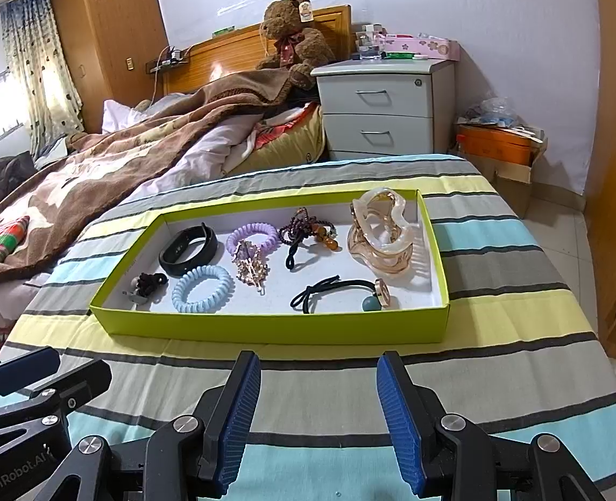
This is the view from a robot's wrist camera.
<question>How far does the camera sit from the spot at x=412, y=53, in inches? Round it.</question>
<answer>about 40 inches</answer>
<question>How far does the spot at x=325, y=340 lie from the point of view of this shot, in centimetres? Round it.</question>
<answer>about 20 centimetres</answer>
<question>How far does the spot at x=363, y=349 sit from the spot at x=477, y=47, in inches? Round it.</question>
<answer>about 53 inches</answer>
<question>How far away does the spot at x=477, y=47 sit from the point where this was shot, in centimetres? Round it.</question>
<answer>about 101 centimetres</answer>
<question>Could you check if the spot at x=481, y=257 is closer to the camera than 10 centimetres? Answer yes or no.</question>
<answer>no</answer>
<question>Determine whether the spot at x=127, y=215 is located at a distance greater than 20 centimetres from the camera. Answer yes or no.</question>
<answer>yes</answer>
